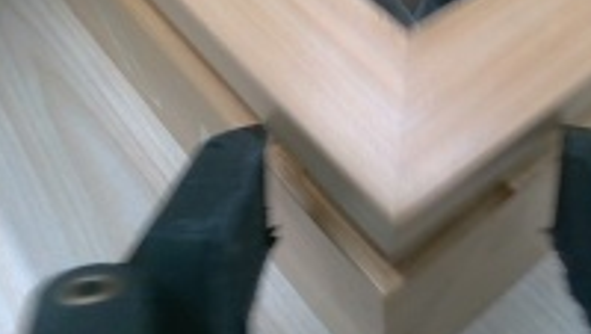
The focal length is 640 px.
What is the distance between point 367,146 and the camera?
0.285 ft

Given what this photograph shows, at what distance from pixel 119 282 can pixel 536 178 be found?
0.06 m

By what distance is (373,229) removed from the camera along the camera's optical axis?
0.11 m

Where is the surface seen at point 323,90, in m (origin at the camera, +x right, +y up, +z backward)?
(0.004, 0.011, -0.089)

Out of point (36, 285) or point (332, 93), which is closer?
point (332, 93)

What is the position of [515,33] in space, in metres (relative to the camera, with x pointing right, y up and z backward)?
(0.032, 0.019, -0.090)

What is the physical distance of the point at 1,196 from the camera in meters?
0.21

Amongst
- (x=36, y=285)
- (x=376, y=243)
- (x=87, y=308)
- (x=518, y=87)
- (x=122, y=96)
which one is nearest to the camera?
(x=87, y=308)

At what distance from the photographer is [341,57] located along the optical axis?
0.09 metres

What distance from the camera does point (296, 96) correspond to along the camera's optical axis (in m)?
0.09

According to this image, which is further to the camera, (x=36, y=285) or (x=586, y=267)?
(x=36, y=285)

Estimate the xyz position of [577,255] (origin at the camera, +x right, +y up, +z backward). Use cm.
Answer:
(3.8, -1.2, -8.5)

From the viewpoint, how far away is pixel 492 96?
86 millimetres

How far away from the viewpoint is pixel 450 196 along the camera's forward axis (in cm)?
9.4

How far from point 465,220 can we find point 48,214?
0.15m

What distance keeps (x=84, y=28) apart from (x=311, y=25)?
0.575ft

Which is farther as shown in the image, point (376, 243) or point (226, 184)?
point (376, 243)

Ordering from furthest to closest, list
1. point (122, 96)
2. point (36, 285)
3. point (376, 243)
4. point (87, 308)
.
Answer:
point (122, 96)
point (36, 285)
point (376, 243)
point (87, 308)

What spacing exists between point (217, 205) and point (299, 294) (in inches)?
4.40

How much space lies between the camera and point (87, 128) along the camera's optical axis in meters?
0.22

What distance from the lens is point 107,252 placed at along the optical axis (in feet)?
0.65
